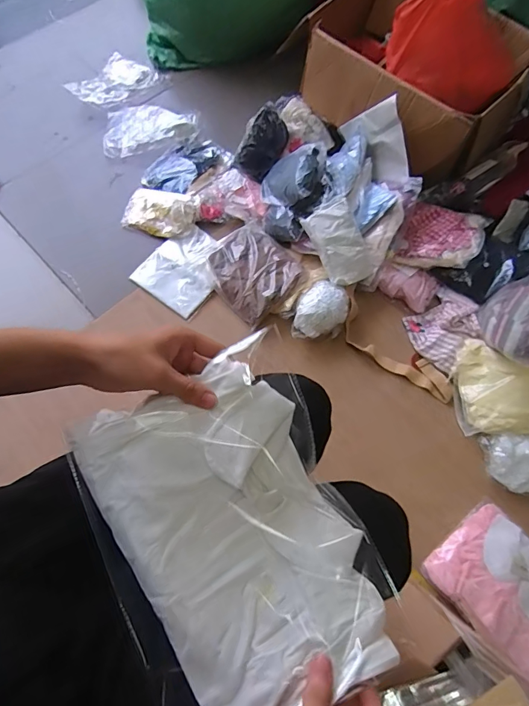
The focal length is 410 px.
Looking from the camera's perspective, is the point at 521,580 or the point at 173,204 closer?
the point at 521,580

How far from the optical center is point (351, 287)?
3.813ft

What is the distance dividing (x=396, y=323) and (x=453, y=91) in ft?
2.466

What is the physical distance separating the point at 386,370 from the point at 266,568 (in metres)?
0.838

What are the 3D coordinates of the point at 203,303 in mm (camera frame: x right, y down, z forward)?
(-176, -142, 1189)

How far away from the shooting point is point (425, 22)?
1142mm

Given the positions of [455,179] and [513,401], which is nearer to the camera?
[513,401]

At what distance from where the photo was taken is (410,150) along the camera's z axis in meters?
1.202

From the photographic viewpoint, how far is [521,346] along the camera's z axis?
99.4 cm

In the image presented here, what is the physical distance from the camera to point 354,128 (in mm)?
1242

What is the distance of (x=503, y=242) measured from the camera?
1256 millimetres

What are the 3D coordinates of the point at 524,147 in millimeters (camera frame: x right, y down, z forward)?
(765, -603, 1258)

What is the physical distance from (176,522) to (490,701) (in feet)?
1.100

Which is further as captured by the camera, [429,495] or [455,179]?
[455,179]

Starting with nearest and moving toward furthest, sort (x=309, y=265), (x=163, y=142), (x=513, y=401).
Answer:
(x=513, y=401), (x=309, y=265), (x=163, y=142)

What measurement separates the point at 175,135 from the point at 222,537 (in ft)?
4.389

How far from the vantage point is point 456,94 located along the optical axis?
1.306 m

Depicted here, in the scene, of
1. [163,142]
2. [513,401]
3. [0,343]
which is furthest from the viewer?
[163,142]

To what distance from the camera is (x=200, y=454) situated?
364mm

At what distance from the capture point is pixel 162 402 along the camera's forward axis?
1.233ft

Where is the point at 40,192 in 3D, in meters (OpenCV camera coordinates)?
(-0.732, -0.521, 1.336)

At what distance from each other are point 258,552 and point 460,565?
0.775 m

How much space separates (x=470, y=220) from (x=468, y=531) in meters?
0.836
